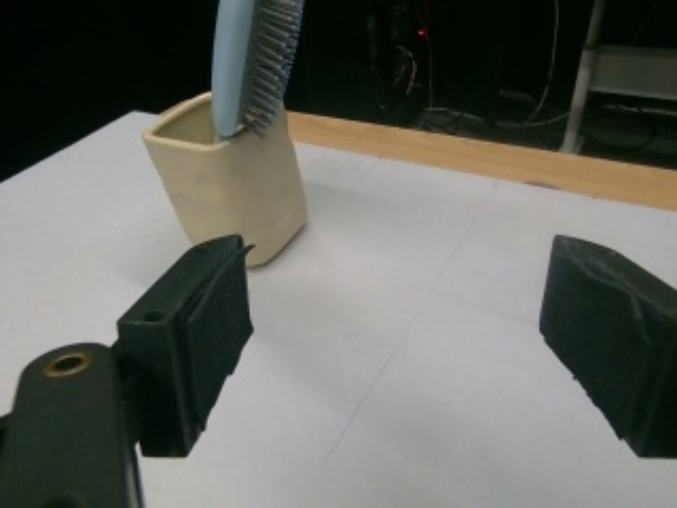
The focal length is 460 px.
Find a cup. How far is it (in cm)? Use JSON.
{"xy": [227, 189], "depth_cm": 30.2}
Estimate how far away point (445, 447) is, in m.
0.234
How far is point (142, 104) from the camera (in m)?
1.203
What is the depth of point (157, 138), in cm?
30.4
